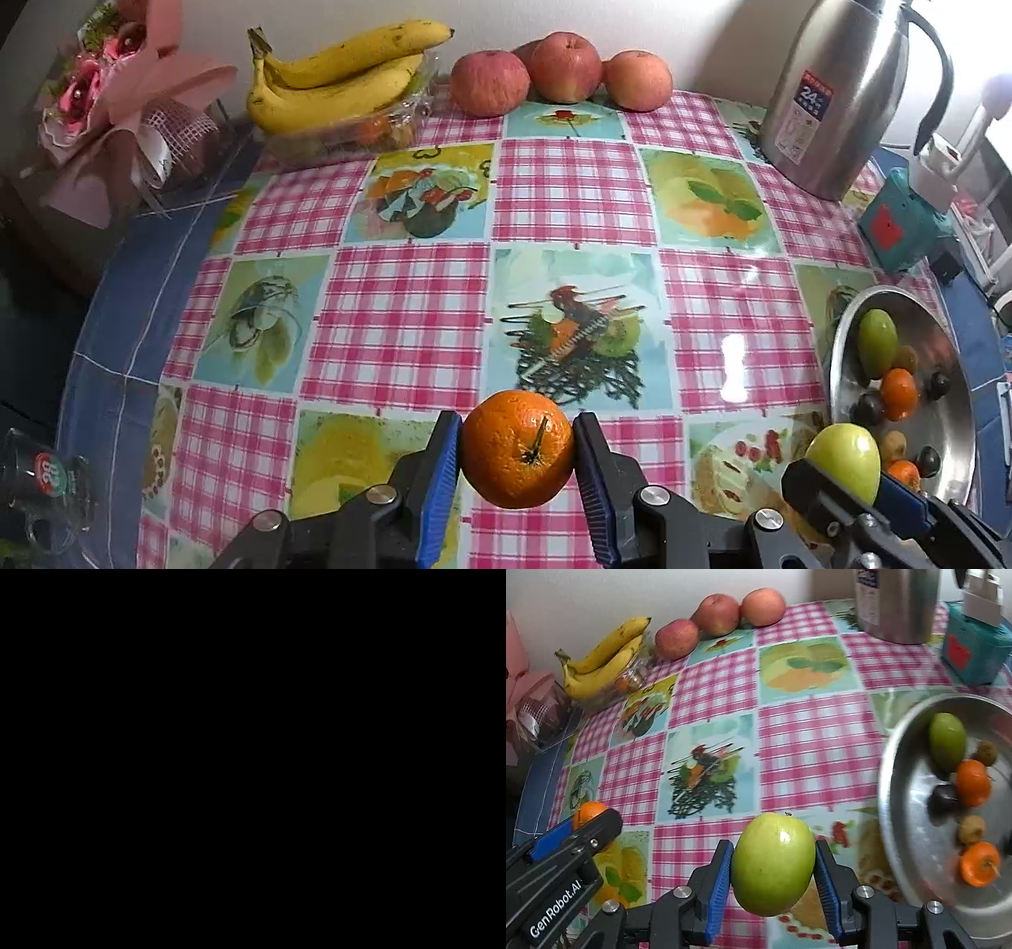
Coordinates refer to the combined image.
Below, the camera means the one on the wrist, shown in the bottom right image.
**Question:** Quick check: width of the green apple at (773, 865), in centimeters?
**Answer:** 3.6 cm

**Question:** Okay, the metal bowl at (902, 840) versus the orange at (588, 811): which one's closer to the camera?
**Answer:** The orange

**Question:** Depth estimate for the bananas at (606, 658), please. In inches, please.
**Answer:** 13.0 in

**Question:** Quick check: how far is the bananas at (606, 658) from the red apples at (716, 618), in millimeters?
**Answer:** 224 mm

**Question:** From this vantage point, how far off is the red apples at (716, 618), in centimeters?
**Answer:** 31.7 cm

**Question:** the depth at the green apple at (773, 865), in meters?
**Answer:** 0.093 m

